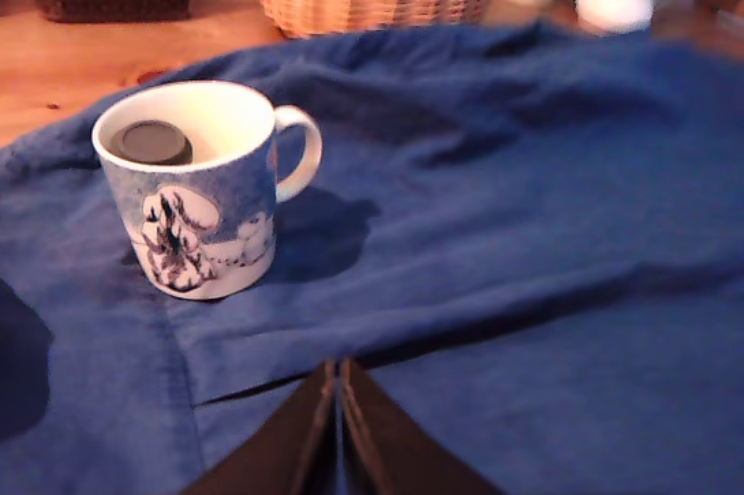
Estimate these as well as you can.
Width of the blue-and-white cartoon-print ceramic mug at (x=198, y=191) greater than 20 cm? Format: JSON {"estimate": false}
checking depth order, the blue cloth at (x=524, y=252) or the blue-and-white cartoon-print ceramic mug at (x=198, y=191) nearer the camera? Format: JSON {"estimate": "blue-and-white cartoon-print ceramic mug"}
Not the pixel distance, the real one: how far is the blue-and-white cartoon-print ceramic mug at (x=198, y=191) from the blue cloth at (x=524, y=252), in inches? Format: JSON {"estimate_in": 7.9}
